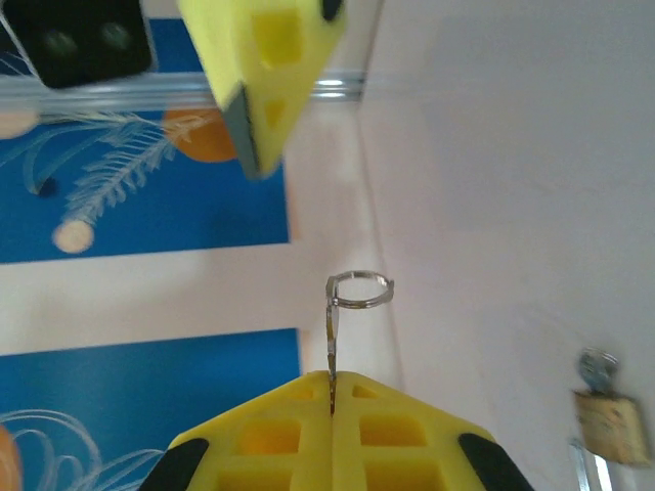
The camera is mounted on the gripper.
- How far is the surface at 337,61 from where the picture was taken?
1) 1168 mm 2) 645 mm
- 2)
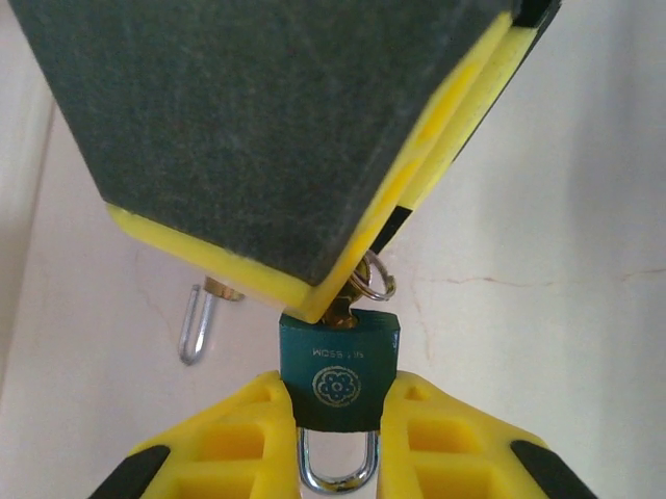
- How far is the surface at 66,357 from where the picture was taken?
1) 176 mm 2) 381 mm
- 2)
